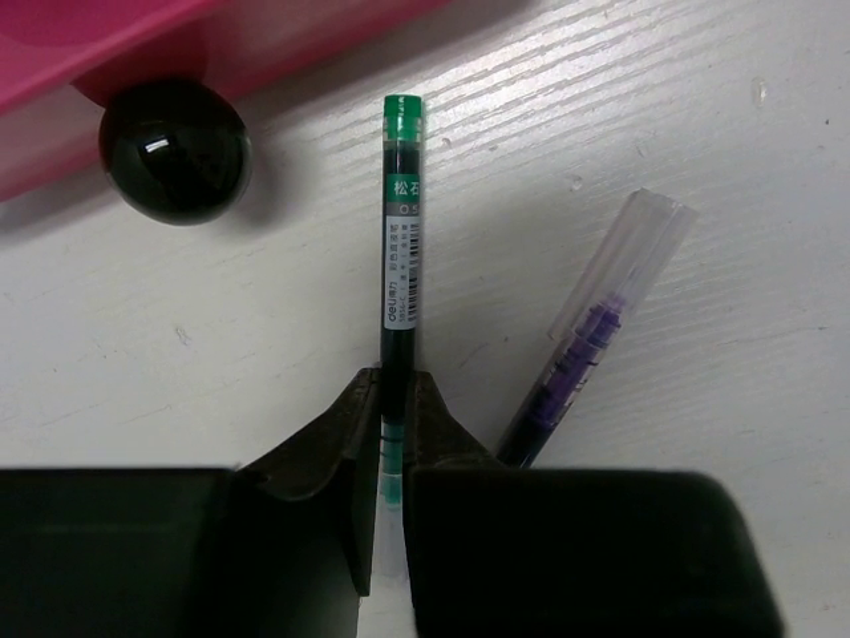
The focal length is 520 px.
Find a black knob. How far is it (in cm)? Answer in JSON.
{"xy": [175, 146], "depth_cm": 10.5}
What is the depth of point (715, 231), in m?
0.13
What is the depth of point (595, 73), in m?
0.12
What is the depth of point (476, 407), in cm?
15.1
